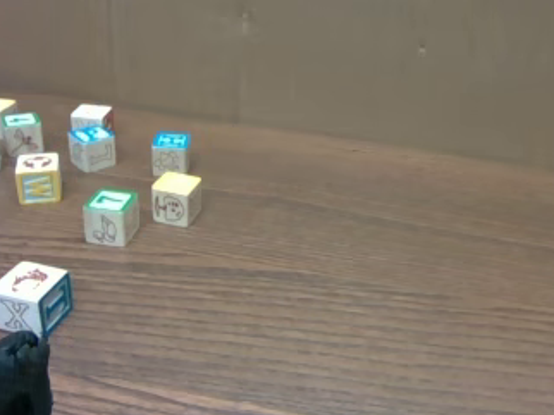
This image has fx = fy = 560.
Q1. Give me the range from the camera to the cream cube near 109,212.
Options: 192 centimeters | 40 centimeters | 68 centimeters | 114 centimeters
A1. 40 centimeters

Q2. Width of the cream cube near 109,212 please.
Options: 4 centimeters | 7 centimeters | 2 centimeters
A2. 4 centimeters

